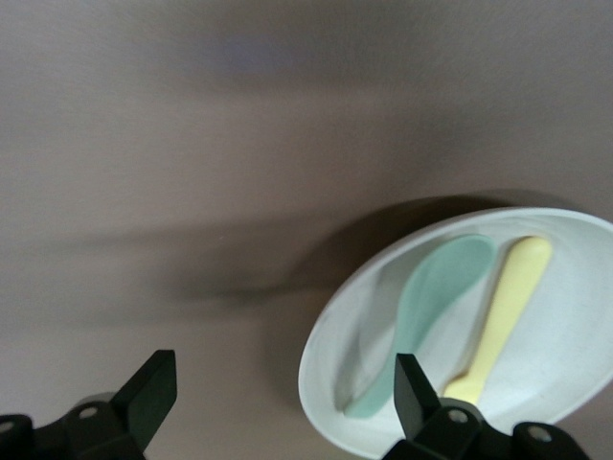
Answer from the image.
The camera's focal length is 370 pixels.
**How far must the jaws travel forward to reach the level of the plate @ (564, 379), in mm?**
82 millimeters

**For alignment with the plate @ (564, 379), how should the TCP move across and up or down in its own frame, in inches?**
7.2 inches right, 1.7 inches down

